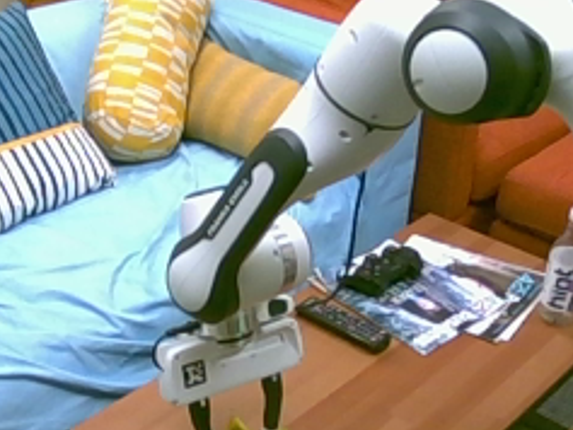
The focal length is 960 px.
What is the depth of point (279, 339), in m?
1.252
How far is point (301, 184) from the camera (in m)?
0.953
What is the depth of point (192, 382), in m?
1.192
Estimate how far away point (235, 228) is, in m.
0.995
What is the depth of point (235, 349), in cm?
121.9
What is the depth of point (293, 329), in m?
1.251
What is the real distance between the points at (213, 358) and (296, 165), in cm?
34.6
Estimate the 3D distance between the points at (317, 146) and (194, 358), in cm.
36.1
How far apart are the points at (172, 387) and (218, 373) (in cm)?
6.5
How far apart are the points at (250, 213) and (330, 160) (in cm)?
9.9
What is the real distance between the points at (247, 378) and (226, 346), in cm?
6.0
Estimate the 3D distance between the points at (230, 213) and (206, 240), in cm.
4.7
